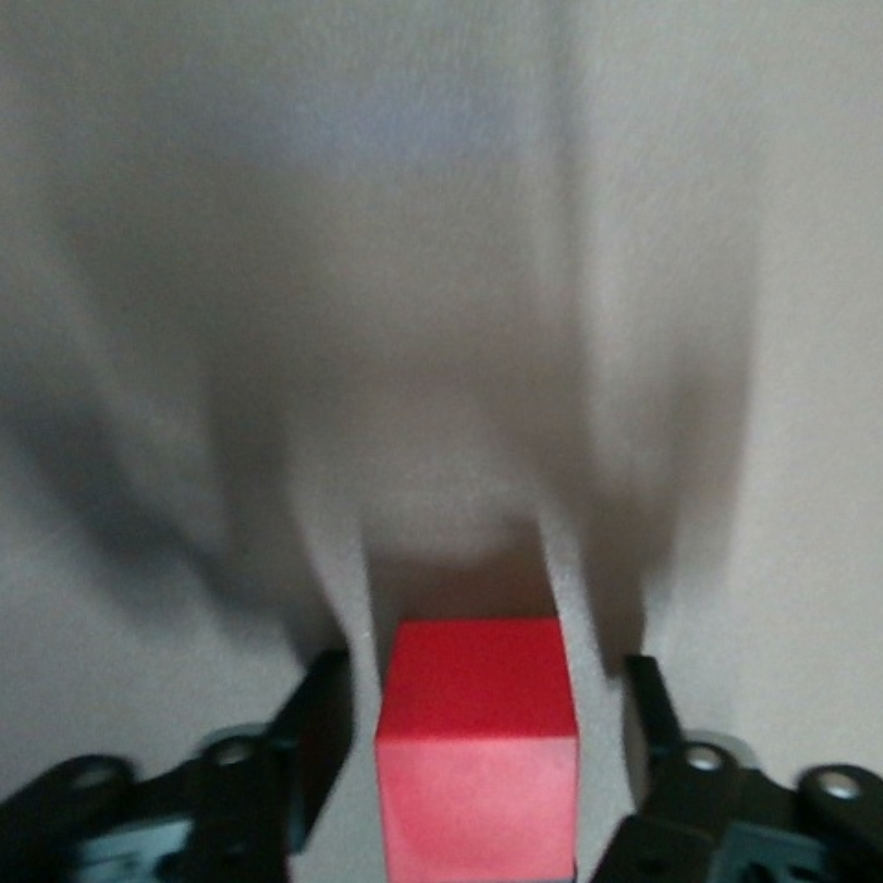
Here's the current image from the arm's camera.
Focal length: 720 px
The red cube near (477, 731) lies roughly 4.5 cm from the fingertips.
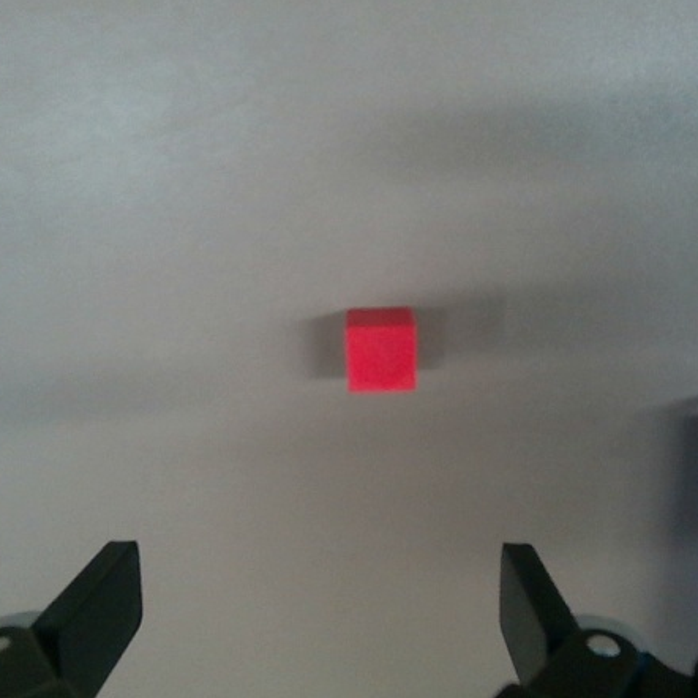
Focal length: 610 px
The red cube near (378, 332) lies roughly 15.6 cm from the fingertips.
